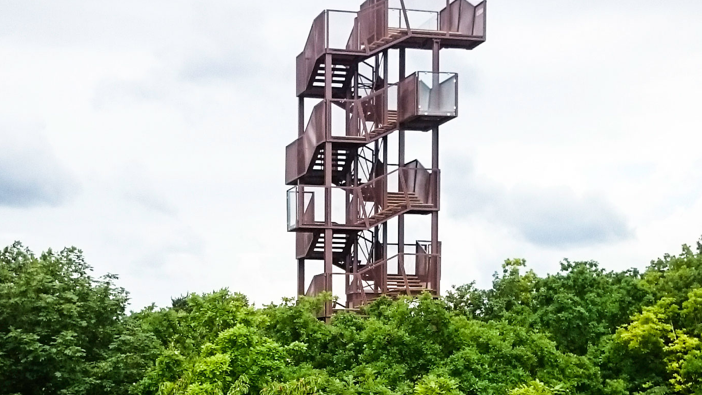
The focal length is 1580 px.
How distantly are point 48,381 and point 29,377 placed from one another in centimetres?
59

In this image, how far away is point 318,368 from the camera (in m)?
42.2

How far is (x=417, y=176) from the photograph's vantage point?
48.7 meters

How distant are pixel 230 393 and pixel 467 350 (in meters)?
9.06

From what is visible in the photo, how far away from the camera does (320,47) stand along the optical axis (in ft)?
169

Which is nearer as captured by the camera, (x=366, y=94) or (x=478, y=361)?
(x=478, y=361)

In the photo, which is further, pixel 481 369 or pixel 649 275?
pixel 649 275

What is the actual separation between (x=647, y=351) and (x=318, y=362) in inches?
422

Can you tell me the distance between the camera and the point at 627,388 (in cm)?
4668

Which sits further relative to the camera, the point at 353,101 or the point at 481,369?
the point at 353,101

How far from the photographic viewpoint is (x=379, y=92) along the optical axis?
49.5m

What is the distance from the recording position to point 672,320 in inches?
1875

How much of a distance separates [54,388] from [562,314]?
1451cm

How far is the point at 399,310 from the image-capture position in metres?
42.5

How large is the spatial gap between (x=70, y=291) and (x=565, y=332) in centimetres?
1428

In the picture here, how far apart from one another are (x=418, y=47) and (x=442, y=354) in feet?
39.2

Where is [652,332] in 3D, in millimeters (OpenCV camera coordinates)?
(8837, 3945, 46358)

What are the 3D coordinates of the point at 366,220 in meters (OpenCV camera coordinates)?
(0.48, 0.71, 49.50)

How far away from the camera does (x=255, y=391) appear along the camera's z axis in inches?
1531

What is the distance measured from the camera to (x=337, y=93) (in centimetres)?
5271

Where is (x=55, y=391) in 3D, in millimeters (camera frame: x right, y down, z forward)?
(-7962, 5232, 42713)
